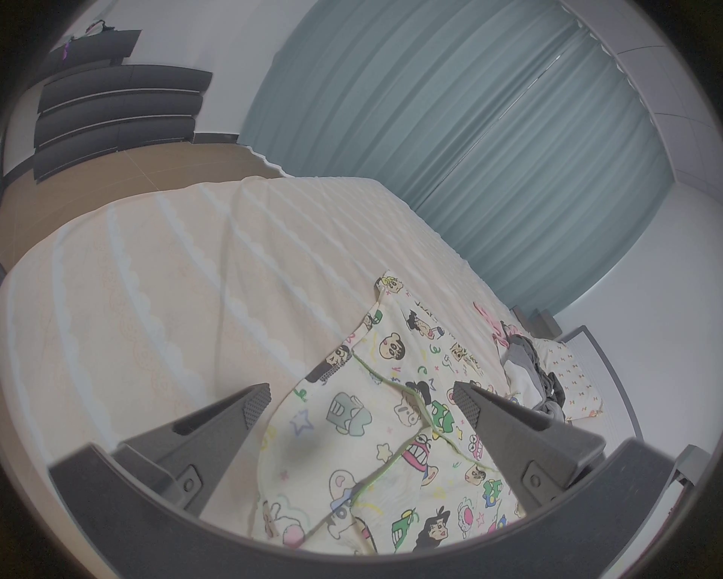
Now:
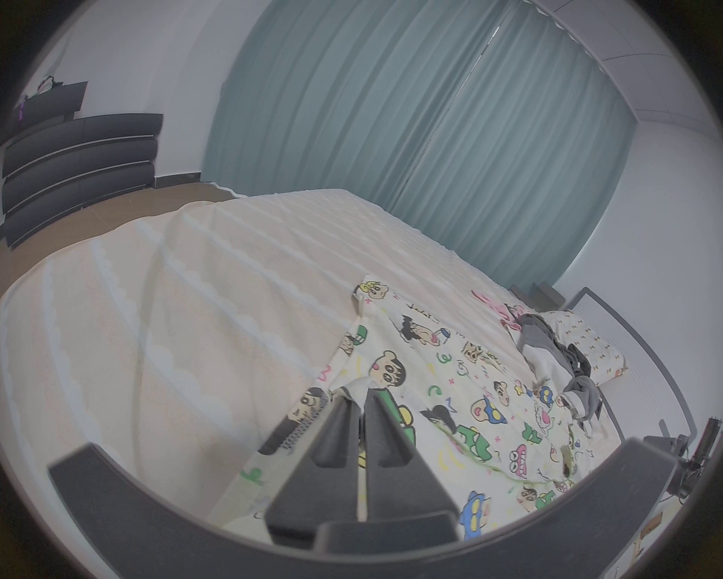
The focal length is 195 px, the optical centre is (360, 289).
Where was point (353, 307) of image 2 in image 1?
[374, 295]
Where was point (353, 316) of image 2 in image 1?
[373, 301]
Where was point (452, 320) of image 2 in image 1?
[449, 323]
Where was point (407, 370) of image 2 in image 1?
[406, 350]
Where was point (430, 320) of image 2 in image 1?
[430, 318]
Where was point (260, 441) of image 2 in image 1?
[306, 373]
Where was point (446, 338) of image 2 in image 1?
[440, 335]
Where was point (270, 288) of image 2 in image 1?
[316, 268]
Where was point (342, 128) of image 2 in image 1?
[386, 120]
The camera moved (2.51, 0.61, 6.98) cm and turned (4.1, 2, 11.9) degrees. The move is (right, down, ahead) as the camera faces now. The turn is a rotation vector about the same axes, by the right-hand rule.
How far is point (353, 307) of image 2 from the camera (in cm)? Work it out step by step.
Same point in image 1: (374, 295)
Lens distortion: small
Corrected for the turn = (374, 295) rotated by (-4.1, -2, -11.9) degrees = (370, 307)
Shift in x = 370 - 353 = 17 px
Pixels from centre = 370 - 360 = 10 px
Depth = (focal length · move right - pixels from centre · move ahead) / shift = (195 · 2.51 - 10 · 6.98) / 17 = (489.45 - 69.8) / 17 = 419.65 / 17 = 24.7 cm
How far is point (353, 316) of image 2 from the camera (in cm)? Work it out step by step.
Same point in image 1: (373, 301)
Lens distortion: small
Corrected for the turn = (373, 301) rotated by (-4.1, -2, -11.9) degrees = (370, 313)
Shift in x = 370 - 353 = 17 px
Pixels from centre = 370 - 360 = 10 px
Depth = (focal length · move right - pixels from centre · move ahead) / shift = (195 · 2.51 - 10 · 6.98) / 17 = (489.45 - 69.8) / 17 = 419.65 / 17 = 24.7 cm
